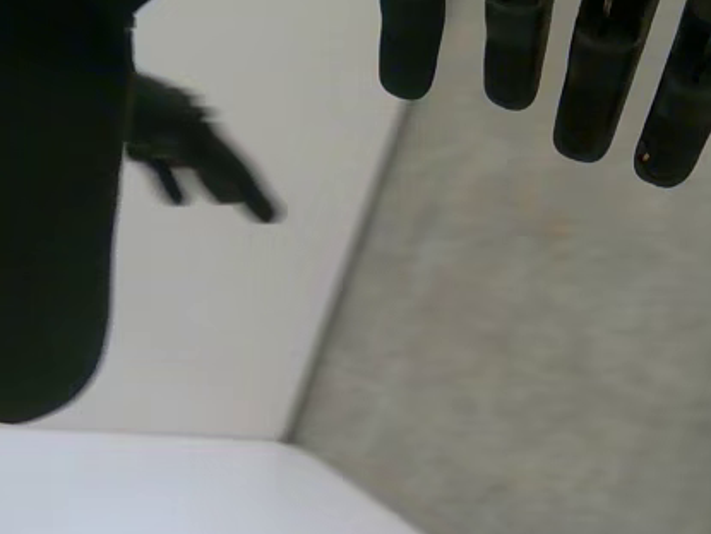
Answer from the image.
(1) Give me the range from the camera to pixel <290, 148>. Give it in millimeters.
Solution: 907 millimeters
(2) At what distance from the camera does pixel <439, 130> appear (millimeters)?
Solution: 955 millimeters
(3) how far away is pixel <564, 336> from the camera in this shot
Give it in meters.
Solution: 0.754 meters
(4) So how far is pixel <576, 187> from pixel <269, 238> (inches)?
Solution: 15.7 inches
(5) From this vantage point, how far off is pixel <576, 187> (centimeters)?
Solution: 78.7 centimeters
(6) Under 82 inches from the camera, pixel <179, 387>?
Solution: yes
